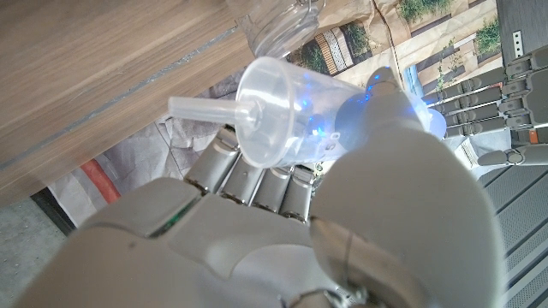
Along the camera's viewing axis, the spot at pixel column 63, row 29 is 15 cm out.
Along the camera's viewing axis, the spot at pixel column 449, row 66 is 69 cm out.
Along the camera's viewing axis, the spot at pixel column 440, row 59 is 68 cm out.
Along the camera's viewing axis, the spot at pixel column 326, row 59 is 60 cm out.
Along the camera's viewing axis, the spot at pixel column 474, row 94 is 27 cm out.
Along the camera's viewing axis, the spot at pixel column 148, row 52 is 24 cm out.
